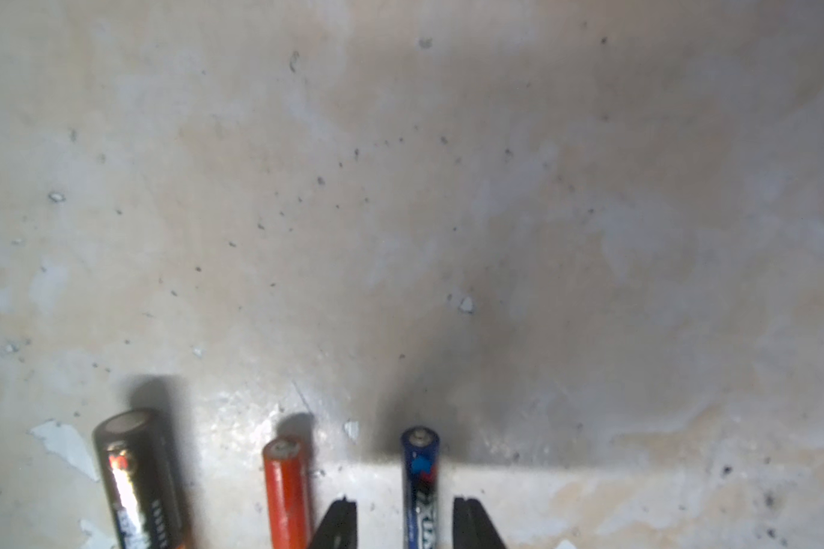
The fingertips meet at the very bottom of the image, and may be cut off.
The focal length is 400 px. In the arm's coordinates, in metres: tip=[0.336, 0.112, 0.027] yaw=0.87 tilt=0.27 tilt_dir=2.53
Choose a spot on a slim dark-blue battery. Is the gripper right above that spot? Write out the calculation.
Slim dark-blue battery: at (418, 512)
Going straight down, the gripper lands at: (405, 506)
Gap right in the picture ~ 0.003 m
Gap up in the picture ~ -0.002 m
Picture right, in the arm's axes = (cos(yaw), sin(yaw)) = (cos(0.87), sin(0.87)) = (0.645, 0.764)
Picture up, in the arm's axes = (-sin(yaw), cos(yaw)) = (-0.764, 0.645)
Move = gap right * picture right + gap up * picture up = 0.003 * (0.645, 0.764) + (-0.002) * (-0.764, 0.645) = (0.003, 0.001) m
New position = tip + move = (0.336, 0.112) + (0.003, 0.001) = (0.339, 0.113) m
Distance to move = sqrt(0.003**2 + 0.001**2) = 0.003 m
Lined up (within 0.02 m)? 0.003 < 0.02, so yes
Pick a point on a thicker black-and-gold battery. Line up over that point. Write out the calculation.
Thicker black-and-gold battery: at (145, 512)
Going straight down, the gripper lands at: (405, 506)
Gap right in the picture ~ -0.064 m
Gap up in the picture ~ 0.000 m
Picture right, in the arm's axes = (cos(yaw), sin(yaw)) = (cos(0.87), sin(0.87)) = (0.645, 0.764)
Picture up, in the arm's axes = (-sin(yaw), cos(yaw)) = (-0.764, 0.645)
Move = gap right * picture right + gap up * picture up = -0.064 * (0.645, 0.764) + 0.000 * (-0.764, 0.645) = (-0.041, -0.049) m
New position = tip + move = (0.336, 0.112) + (-0.041, -0.049) = (0.295, 0.063) m
Distance to move = sqrt((-0.041)**2 + (-0.049)**2) = 0.064 m
Lined up already (within 0.02 m)? 0.064 >= 0.02, so no
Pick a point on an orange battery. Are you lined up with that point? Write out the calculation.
Orange battery: at (286, 488)
Going straight down, the gripper lands at: (405, 506)
Gap right in the picture ~ -0.029 m
Gap up in the picture ~ 0.004 m
Picture right, in the arm's axes = (cos(yaw), sin(yaw)) = (cos(0.87), sin(0.87)) = (0.645, 0.764)
Picture up, in the arm's axes = (-sin(yaw), cos(yaw)) = (-0.764, 0.645)
Move = gap right * picture right + gap up * picture up = -0.029 * (0.645, 0.764) + 0.004 * (-0.764, 0.645) = (-0.022, -0.020) m
New position = tip + move = (0.336, 0.112) + (-0.022, -0.020) = (0.314, 0.092) m
Distance to move = sqrt((-0.022)**2 + (-0.020)**2) = 0.030 m
Lined up (within 0.02 m)? 0.030 >= 0.02, so no
